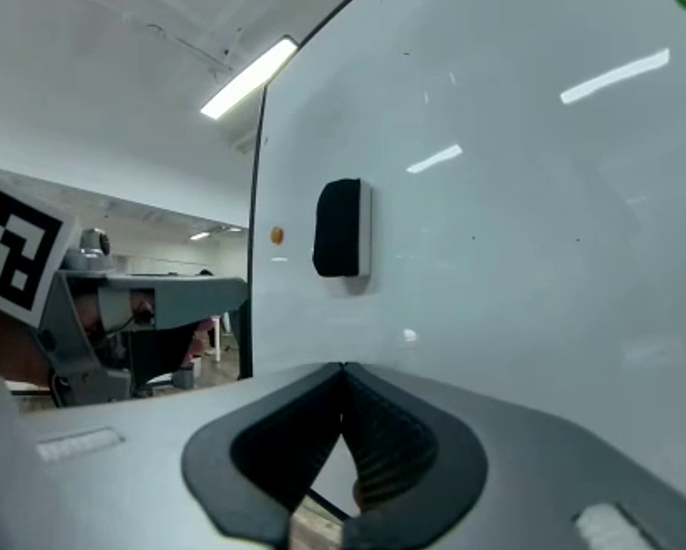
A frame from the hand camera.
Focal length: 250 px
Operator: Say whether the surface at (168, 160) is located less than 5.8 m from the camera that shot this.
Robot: yes
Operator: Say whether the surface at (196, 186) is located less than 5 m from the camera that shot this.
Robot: yes
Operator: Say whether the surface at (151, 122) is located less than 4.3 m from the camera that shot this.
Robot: yes
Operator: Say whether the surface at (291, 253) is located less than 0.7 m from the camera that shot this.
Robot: yes
